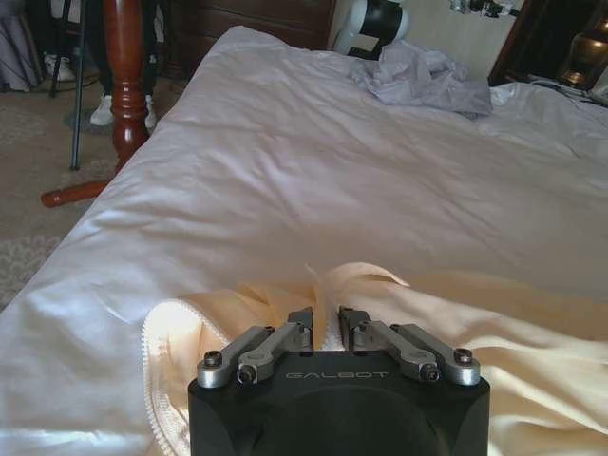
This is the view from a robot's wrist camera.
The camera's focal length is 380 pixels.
Operator: Distance of pixel (20, 339) relative to the grey garment at (423, 80)? Reply in plain English.
Robot: The grey garment at (423, 80) and pixel (20, 339) sit about 106.1 cm from each other.
Operator: Distance of pixel (556, 97) relative to pixel (121, 260)? Reply in plain English.
Robot: Pixel (121, 260) and pixel (556, 97) sit about 151.1 cm from each other.
Operator: Distance of pixel (197, 275) relative to pixel (129, 305)? Reply in plain English.
Robot: Pixel (129, 305) and pixel (197, 275) sit about 6.6 cm from each other.
Operator: Distance of pixel (555, 16) relative to pixel (270, 157)? Reply in plain English.
Robot: Pixel (270, 157) and pixel (555, 16) sit about 353.5 cm from each other.
Operator: Report the depth value at the grey garment at (423, 80). Reply in plain English.
Robot: The distance between the lens and the grey garment at (423, 80) is 103.9 cm.
Operator: Find the distance between pixel (270, 157) and the camera. Reply in plain English.
Robot: The range from the camera to pixel (270, 157) is 58.5 cm.
Operator: Give me the range from the camera to pixel (197, 275). Reply in plain English.
Robot: From where the picture was taken, pixel (197, 275) is about 36.0 cm away.
